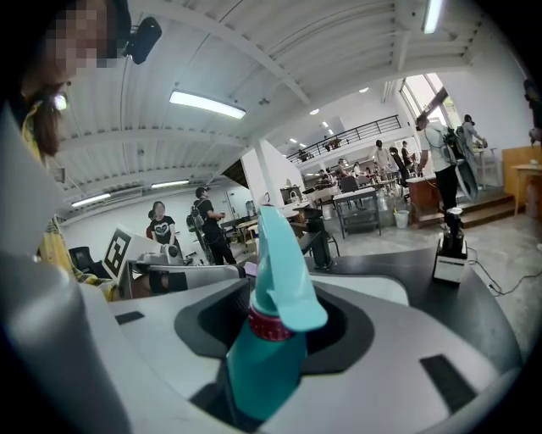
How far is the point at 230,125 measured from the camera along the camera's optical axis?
7.641 feet

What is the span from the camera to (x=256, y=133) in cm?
283.5

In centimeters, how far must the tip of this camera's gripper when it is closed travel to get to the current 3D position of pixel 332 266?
33.8

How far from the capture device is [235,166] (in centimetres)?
431.5

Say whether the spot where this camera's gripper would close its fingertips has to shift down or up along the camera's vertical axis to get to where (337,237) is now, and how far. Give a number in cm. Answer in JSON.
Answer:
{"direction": "down", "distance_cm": 35.4}

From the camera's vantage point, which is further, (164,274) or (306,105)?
(306,105)

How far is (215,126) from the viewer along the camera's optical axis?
86.77 inches

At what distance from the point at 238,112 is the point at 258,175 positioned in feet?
7.661

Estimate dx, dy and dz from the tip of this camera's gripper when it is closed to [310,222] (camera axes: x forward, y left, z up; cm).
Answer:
(25.8, -11.6, 3.6)

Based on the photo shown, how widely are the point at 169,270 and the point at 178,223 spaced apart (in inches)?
214.79

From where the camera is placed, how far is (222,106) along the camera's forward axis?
1.420 meters

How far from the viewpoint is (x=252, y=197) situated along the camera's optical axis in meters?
3.849

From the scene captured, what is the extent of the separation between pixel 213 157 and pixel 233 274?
4.220 metres

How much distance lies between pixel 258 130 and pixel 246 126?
34.5cm

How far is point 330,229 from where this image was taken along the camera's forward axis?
2733 mm

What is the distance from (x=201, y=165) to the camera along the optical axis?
3.719 metres

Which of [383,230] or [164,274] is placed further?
[383,230]

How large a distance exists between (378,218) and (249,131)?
131.86 inches

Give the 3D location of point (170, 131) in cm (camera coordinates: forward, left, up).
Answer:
(172.0, 188.8, 156.6)

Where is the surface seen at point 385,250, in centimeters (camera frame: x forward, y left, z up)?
(137.1, -152.4, -45.7)

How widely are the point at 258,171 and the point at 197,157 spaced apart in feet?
6.177

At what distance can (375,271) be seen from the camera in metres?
0.269

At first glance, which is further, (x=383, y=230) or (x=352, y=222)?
(x=352, y=222)

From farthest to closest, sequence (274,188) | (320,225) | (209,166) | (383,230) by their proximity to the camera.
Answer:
(209,166) > (274,188) > (383,230) > (320,225)

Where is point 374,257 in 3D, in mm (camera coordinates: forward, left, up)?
(325, -314, -125)

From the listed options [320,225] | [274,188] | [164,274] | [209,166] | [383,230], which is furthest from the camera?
[209,166]

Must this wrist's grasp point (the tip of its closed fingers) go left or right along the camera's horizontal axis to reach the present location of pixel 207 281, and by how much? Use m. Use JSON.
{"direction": "left", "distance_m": 0.060}
